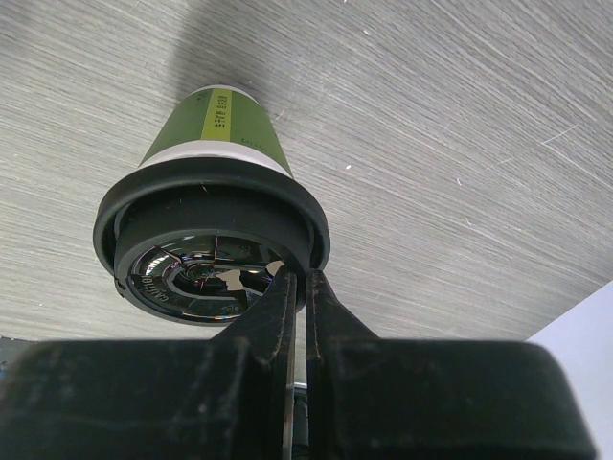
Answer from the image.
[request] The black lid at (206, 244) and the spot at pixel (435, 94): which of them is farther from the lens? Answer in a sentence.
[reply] The spot at pixel (435, 94) is the more distant one.
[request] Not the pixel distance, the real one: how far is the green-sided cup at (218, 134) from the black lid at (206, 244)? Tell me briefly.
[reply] Straight line: 2 inches.
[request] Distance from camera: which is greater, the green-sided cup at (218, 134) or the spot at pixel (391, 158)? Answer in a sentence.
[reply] It would be the spot at pixel (391, 158).
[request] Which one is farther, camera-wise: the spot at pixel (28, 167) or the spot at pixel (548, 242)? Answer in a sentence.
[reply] The spot at pixel (548, 242) lies farther out.
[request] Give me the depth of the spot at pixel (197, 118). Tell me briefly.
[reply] Roughly 7 inches from the viewpoint.
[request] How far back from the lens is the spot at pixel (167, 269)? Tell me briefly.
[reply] About 5 inches.
